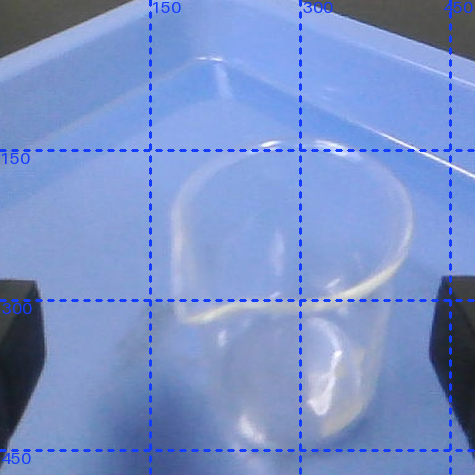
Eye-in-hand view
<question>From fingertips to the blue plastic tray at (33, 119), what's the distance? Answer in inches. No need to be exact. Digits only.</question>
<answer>6</answer>
